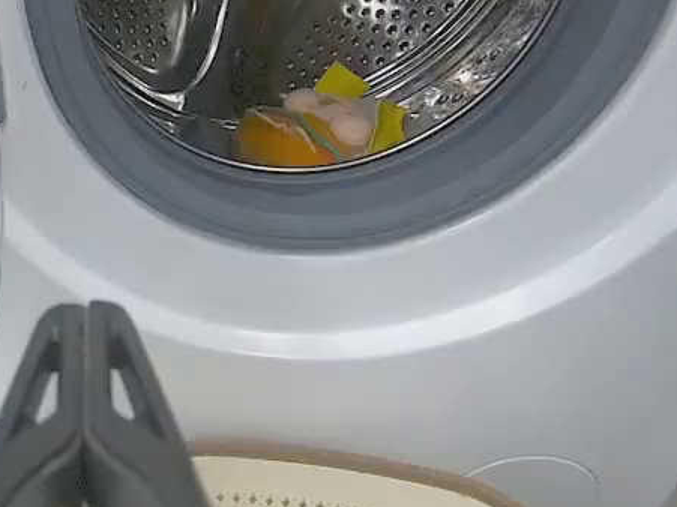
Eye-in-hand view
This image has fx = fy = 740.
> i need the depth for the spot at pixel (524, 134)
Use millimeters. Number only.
480
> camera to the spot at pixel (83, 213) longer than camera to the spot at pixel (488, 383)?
no
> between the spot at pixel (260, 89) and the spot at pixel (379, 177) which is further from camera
spot at pixel (260, 89)
